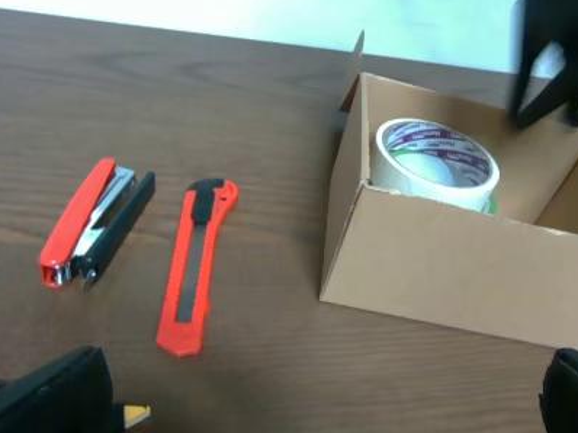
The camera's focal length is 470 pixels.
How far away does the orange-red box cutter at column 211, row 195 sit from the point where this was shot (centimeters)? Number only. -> 34.1
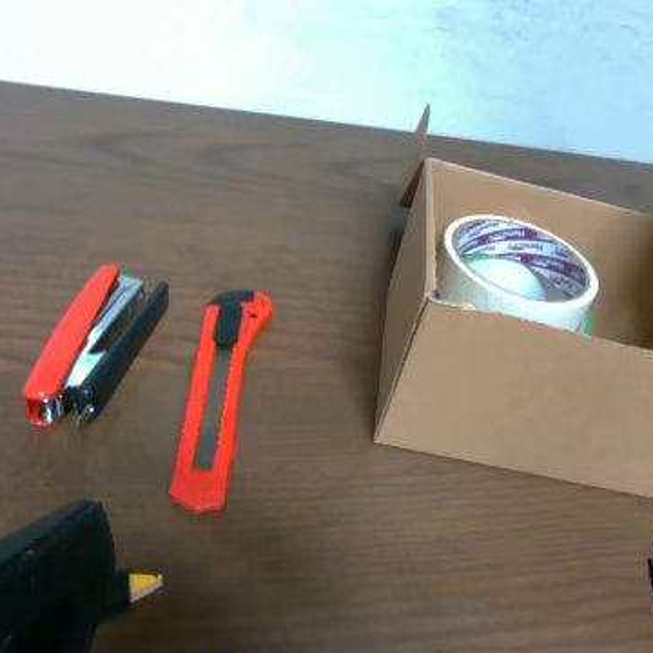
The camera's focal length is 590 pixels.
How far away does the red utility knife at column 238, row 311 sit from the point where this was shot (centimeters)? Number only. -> 34.1
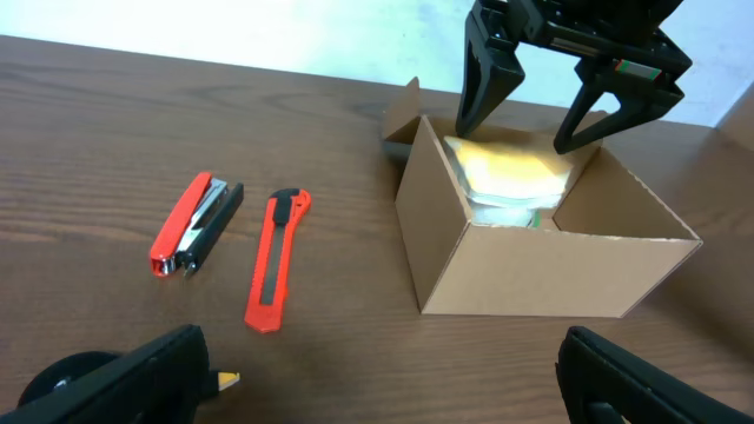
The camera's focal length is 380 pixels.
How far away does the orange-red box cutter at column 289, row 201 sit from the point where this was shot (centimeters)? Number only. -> 34.1
